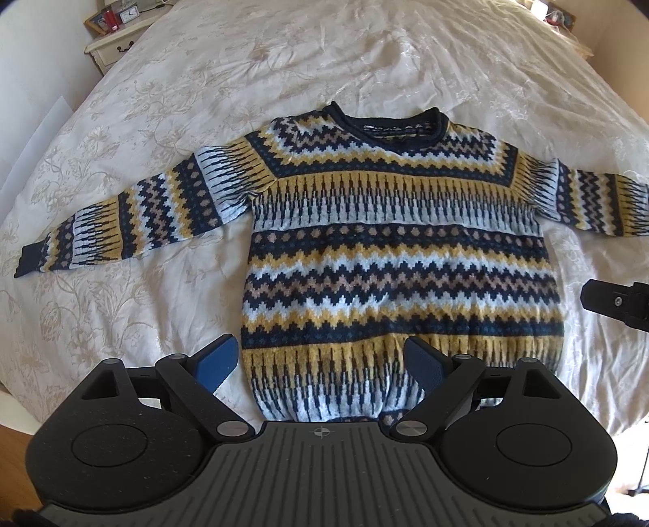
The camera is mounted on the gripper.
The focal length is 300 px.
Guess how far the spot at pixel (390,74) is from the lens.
48.0 centimetres.
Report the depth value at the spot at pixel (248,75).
48.7 centimetres.
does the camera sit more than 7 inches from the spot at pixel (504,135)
Yes.
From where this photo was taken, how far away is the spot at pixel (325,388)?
28.6 centimetres.
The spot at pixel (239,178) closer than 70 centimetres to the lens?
Yes.
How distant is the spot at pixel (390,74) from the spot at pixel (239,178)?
36.2 centimetres.
